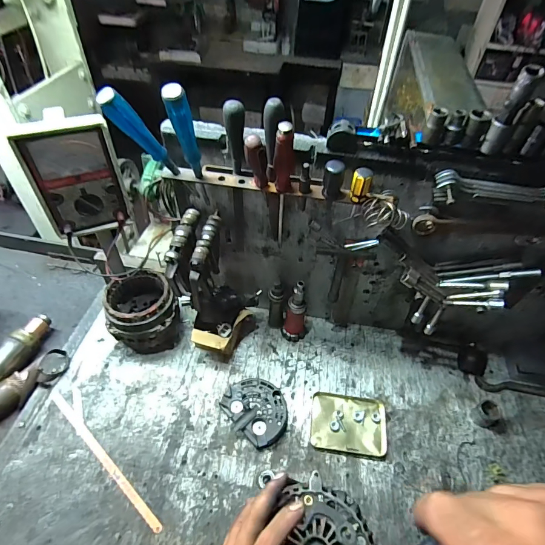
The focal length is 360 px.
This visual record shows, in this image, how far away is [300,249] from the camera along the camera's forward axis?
63.7 cm

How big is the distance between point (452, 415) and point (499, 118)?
0.498 meters

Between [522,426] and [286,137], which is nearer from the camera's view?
[286,137]

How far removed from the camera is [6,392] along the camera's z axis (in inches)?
25.75

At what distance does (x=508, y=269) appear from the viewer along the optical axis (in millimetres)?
523

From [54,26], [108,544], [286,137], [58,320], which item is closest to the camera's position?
[286,137]

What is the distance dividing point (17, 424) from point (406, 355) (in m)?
0.726

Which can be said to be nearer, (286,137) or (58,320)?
(286,137)

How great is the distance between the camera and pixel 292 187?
1.673 feet

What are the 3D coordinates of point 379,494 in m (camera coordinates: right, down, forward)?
(0.167, 0.346, 0.569)

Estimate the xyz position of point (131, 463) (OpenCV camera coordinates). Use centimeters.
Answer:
(-22.7, 30.9, 58.9)

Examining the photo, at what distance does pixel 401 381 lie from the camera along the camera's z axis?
27.26 inches

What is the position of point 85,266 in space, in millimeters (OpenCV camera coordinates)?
(-452, -15, 883)

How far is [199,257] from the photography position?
0.541m

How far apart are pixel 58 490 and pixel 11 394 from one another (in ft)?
0.678

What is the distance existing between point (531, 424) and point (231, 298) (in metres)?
0.576

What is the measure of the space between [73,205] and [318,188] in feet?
1.233

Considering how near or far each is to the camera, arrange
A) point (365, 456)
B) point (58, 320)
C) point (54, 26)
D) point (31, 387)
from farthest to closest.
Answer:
point (54, 26), point (58, 320), point (31, 387), point (365, 456)

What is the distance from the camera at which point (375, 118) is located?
487 mm

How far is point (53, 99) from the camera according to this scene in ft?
2.953

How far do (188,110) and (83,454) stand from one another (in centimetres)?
55.9

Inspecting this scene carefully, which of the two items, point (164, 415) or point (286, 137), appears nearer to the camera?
point (286, 137)

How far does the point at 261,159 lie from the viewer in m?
0.446
